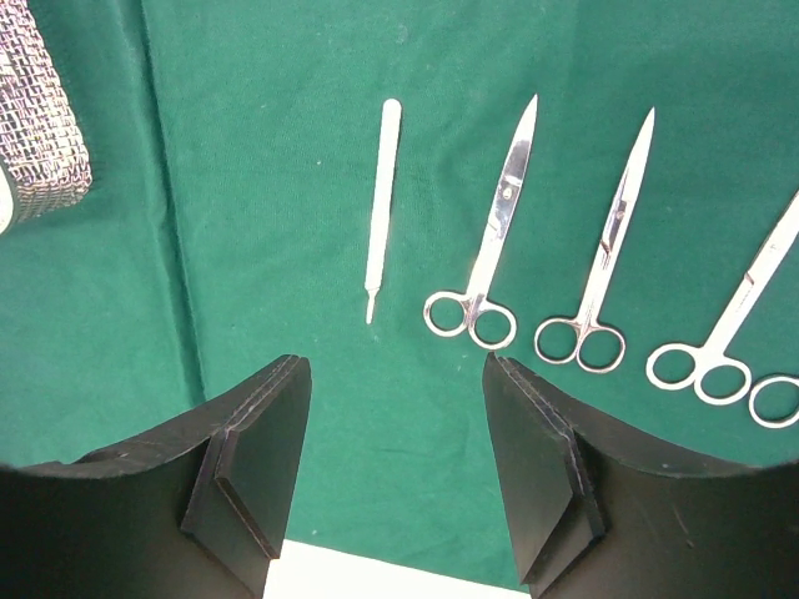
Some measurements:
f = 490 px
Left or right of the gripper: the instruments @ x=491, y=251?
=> right
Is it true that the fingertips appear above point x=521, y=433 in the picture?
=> yes
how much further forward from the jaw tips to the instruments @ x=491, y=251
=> 4.1 inches
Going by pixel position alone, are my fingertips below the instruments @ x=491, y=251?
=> yes
